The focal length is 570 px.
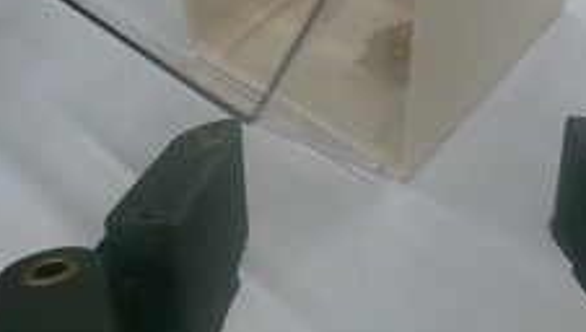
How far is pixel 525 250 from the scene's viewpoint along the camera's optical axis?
19.0 centimetres

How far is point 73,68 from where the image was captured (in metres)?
0.306

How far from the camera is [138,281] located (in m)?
0.076

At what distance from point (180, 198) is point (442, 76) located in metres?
0.144

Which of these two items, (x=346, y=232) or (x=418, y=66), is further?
(x=346, y=232)

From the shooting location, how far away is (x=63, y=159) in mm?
266

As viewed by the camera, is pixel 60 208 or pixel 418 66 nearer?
pixel 418 66

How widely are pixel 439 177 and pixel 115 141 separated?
0.481 ft

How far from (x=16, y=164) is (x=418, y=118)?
184mm

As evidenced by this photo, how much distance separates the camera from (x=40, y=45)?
0.326 metres

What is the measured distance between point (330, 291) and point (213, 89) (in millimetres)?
121

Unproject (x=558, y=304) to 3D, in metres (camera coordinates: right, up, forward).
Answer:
(0.087, -0.046, 0.176)

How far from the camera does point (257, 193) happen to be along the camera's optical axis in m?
0.231

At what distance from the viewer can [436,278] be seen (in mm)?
191

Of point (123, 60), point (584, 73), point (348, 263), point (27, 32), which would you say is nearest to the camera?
point (348, 263)

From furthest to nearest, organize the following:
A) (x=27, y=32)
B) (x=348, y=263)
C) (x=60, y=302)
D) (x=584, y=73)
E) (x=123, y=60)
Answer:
(x=27, y=32) → (x=123, y=60) → (x=584, y=73) → (x=348, y=263) → (x=60, y=302)

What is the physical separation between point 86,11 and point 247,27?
0.341 feet

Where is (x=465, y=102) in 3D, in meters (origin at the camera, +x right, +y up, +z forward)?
(0.070, 0.026, 0.224)

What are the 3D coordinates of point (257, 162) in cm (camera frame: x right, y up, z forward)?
(-1.4, 0.2, 24.1)

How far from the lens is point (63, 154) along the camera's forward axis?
0.269 m

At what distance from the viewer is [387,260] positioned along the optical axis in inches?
7.87

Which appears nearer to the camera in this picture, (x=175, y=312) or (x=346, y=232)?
(x=175, y=312)

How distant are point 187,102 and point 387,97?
96mm
